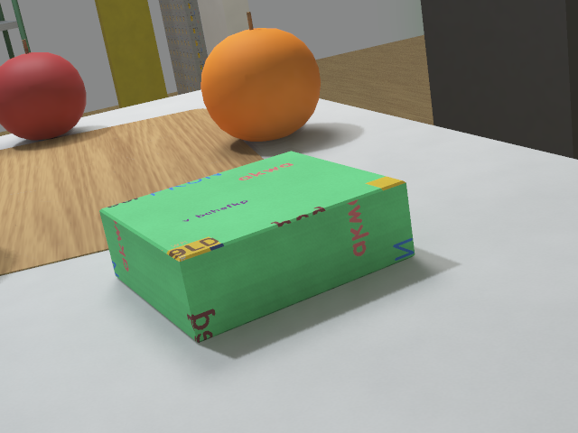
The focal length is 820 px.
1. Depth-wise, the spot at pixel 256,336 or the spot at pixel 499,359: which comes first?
The spot at pixel 499,359.
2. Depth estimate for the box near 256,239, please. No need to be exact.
10 inches.
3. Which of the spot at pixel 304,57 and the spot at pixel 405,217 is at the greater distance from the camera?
The spot at pixel 304,57.
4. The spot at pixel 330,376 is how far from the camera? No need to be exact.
9 inches.
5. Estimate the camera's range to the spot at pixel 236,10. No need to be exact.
81 inches.
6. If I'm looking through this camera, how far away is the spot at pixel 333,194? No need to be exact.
11 inches.
